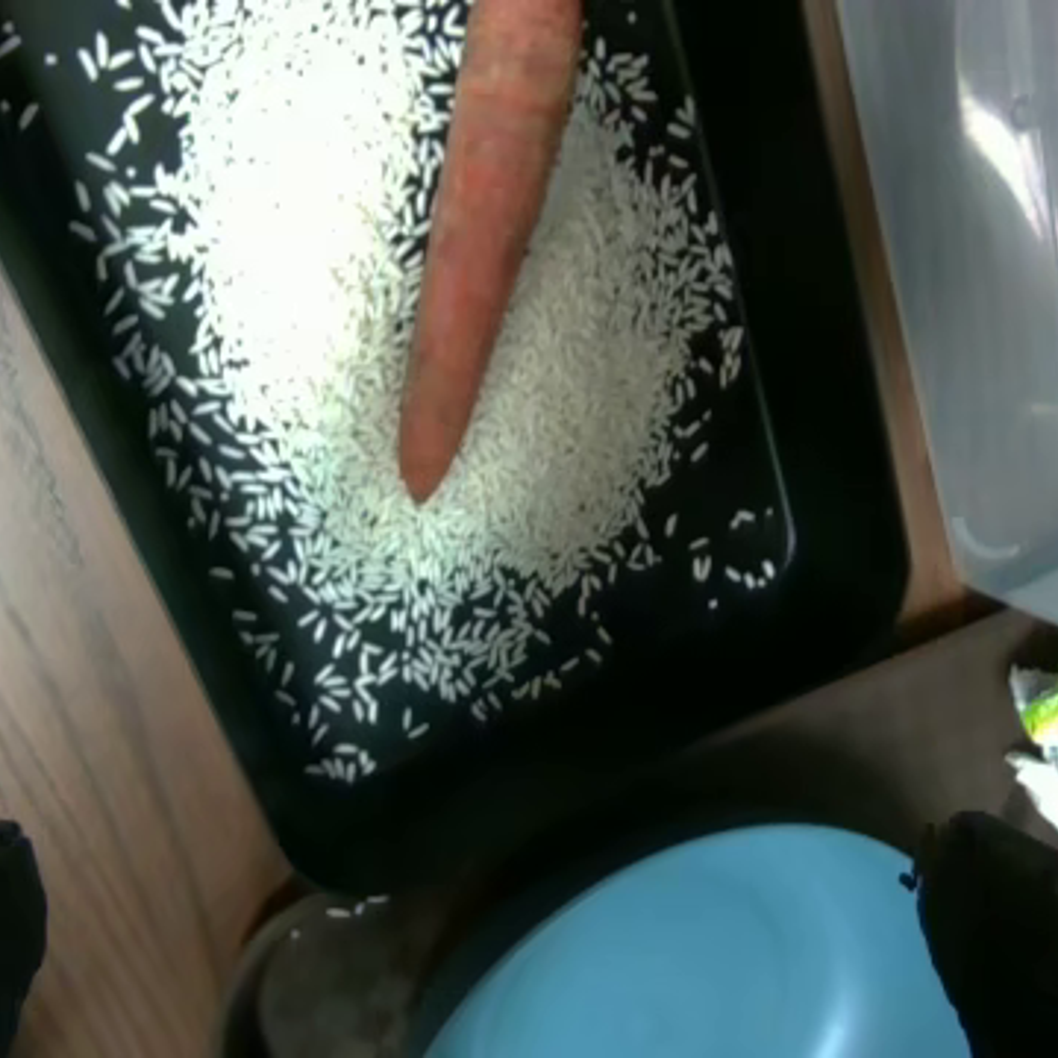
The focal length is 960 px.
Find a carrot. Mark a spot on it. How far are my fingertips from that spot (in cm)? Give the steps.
Where the fingertips would meet: pixel (465, 869), depth: about 9.5 cm
Carrot: pixel (515, 77), depth: about 21.5 cm
Ahead = object depth - fingertip depth = 21.5 - 9.5 = 12.0 cm
Right of the fingertips: about 1.0 cm
Down from the fingertips: about -13.6 cm
Straight-line distance = sqrt(ahead^2 + right^2 + down^2) = sqrt(12.0^2 + 1.0^2 + (-13.6)^2) = 18.2 cm
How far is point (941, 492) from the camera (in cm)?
31.4
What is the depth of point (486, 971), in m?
0.289
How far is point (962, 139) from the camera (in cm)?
24.4
